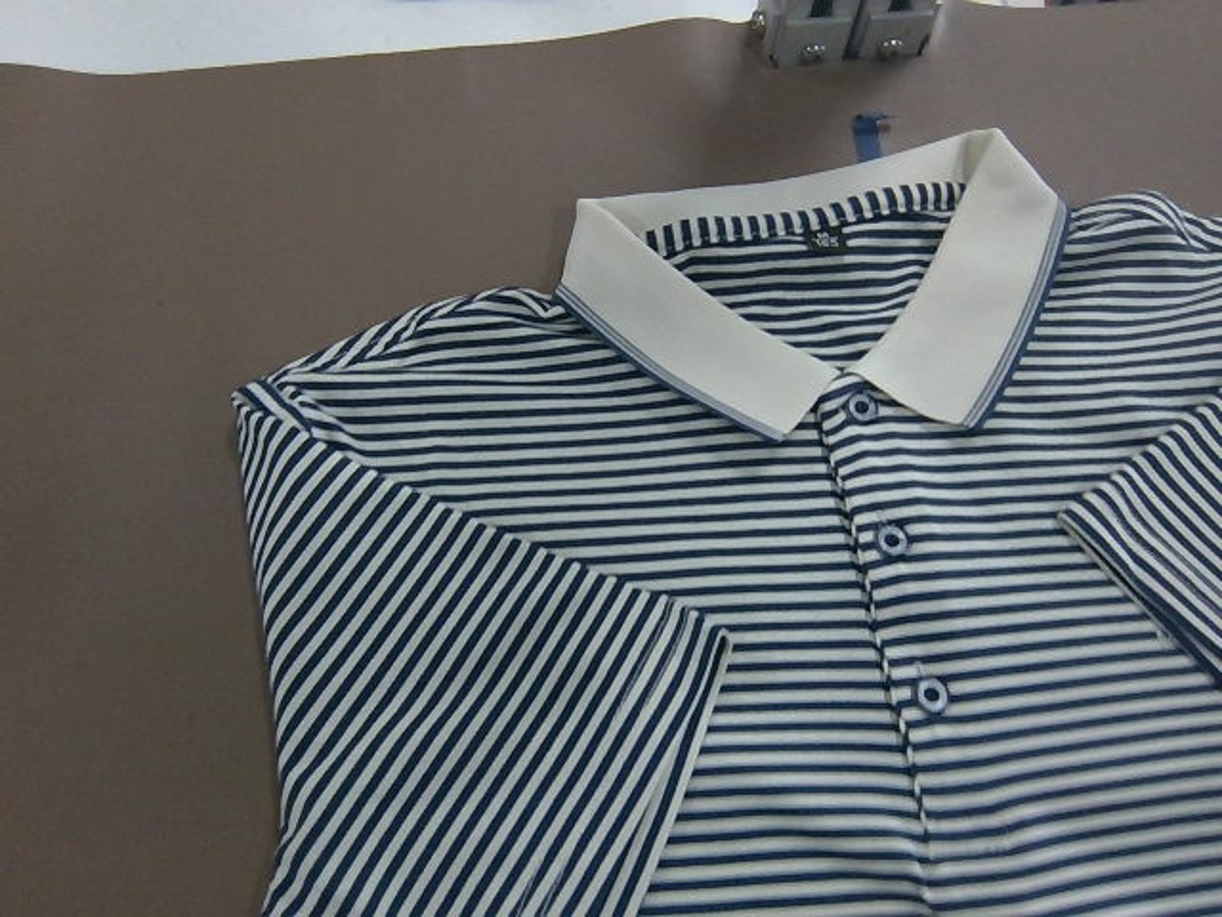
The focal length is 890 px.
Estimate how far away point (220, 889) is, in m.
0.26
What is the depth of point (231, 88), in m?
0.37
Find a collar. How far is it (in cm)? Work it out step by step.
Position in the image: (944, 358)
Edge pixels: (609, 342), (1055, 265)
Span in pixels = √((1055 − 609)² + (342 − 265)²) = 453 px
Actual span ≈ 16.7 cm
Depth = focal length × actual span / span in pixels = 890 × 16.7 / 453 = 32.8 cm
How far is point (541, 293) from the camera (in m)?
0.33
